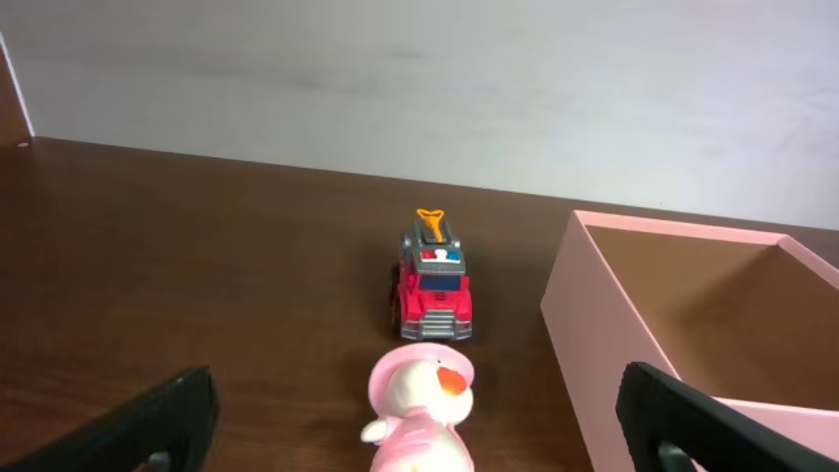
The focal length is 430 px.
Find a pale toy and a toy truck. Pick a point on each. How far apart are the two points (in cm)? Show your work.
Pale toy: at (424, 373), depth ≈ 25.2 cm
Toy truck: at (429, 283), depth ≈ 31.6 cm
Gap in the image plane ≈ 4.6 cm
Depth gap = 31.6 - 25.2 = 6.4 cm
Distance = sqrt(gap in the image plane^2 + depth gap^2) = sqrt(4.6^2 + 6.4^2) = 7.9 cm
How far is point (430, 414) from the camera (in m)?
0.23
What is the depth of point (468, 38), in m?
0.53
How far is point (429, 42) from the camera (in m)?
0.54
